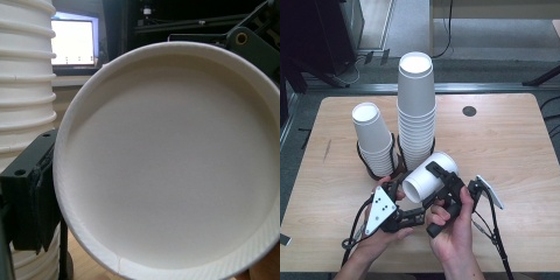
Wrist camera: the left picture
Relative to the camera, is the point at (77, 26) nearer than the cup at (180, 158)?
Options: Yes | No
No
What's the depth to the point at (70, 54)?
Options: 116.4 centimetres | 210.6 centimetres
210.6 centimetres
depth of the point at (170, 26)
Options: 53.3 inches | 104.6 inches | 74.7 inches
53.3 inches
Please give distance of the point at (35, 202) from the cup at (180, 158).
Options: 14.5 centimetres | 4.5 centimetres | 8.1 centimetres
4.5 centimetres
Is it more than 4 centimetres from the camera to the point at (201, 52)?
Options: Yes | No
Yes
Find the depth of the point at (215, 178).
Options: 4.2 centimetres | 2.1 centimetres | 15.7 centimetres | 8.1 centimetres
8.1 centimetres
